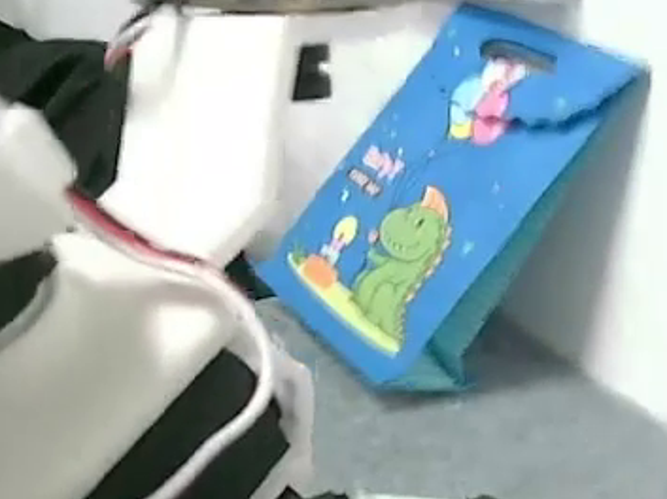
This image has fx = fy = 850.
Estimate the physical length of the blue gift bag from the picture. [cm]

28.4

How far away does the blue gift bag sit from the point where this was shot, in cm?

60.4

